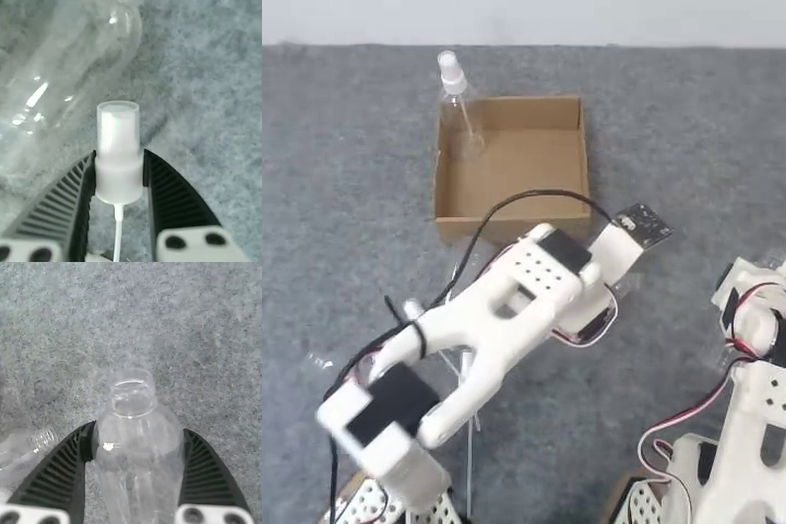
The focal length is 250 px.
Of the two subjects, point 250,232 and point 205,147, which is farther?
point 250,232

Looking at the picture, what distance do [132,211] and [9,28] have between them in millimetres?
141

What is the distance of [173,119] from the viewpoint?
0.515ft

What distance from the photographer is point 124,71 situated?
148 millimetres

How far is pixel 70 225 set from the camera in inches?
3.24

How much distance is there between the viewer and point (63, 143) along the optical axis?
0.538 feet

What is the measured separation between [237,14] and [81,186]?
0.124 meters

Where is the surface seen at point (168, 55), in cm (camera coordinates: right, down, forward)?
(2.2, -4.5, 14.5)

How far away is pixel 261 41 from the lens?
0.142 meters

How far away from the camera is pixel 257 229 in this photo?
0.182 m

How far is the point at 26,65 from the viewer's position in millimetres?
147

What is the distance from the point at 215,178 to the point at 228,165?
0.012 meters

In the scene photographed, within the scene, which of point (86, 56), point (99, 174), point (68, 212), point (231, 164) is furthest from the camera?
point (231, 164)

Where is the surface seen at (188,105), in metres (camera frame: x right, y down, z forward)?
(0.036, -0.016, 0.154)

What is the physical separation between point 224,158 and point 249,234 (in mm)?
67

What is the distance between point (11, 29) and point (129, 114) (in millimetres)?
90

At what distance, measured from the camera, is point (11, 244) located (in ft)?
0.236

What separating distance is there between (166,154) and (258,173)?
0.064 meters

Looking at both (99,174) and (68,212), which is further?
(99,174)

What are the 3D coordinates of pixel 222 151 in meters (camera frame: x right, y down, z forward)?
(0.060, 0.014, 0.163)

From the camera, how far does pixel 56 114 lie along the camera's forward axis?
6.18 inches

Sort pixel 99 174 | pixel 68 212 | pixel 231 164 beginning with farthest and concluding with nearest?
pixel 231 164
pixel 99 174
pixel 68 212

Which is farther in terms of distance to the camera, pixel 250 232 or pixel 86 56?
pixel 250 232
